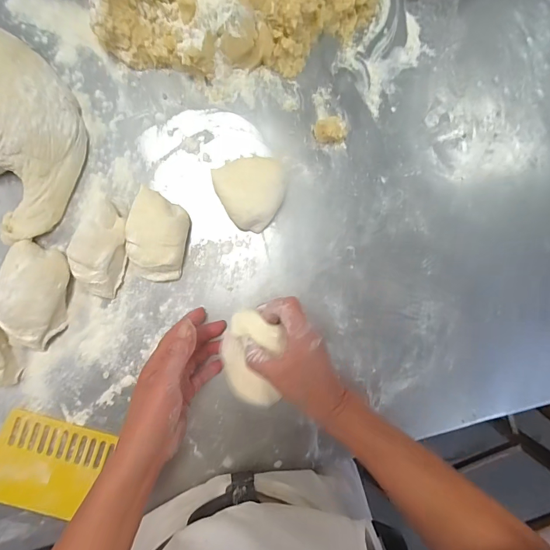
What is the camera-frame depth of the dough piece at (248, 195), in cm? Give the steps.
Opposite edges: (255, 156), (255, 233)
Physical span across the view: about 9.6 cm
Span in pixels = 233 - 156 = 77 px
Focal length: about 360 px
Depth = focal length * physical span / span in pixels = 360 * 9.6 / 77 = 44.9 cm
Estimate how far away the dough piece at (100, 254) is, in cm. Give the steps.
Opposite edges: (102, 196), (102, 297)
Physical span across the view: about 12.2 cm
Span in pixels = 297 - 196 = 101 px
Depth = focal length * physical span / span in pixels = 360 * 12.2 / 101 = 43.5 cm
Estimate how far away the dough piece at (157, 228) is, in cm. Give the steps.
Opposite edges: (155, 191), (155, 282)
Physical span across the view: about 11.1 cm
Span in pixels = 282 - 191 = 91 px
Depth = focal length * physical span / span in pixels = 360 * 11.1 / 91 = 43.9 cm
